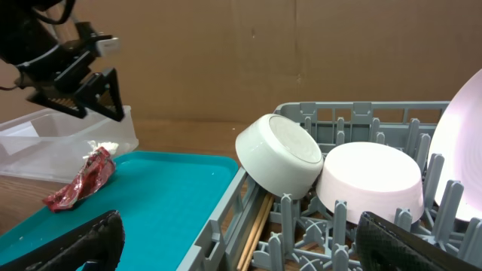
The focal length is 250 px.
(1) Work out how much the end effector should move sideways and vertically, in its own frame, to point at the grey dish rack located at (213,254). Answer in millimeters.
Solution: Left by 22 mm and down by 110 mm.
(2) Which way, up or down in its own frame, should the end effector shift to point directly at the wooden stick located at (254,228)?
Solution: Down.
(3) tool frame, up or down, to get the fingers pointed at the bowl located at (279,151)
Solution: Down.
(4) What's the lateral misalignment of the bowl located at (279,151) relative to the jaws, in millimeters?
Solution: Right by 43 mm.
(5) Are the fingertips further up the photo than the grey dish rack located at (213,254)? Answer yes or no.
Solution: Yes.
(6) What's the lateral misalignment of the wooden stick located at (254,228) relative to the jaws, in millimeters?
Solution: Right by 18 mm.
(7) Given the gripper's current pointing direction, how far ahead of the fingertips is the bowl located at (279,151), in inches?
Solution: Approx. 6.4 in.
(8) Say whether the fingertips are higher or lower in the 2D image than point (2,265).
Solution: Higher.
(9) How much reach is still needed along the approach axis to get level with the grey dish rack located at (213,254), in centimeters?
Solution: Approx. 7.5 cm.
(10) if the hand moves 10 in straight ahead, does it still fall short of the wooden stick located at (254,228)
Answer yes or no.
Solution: No.
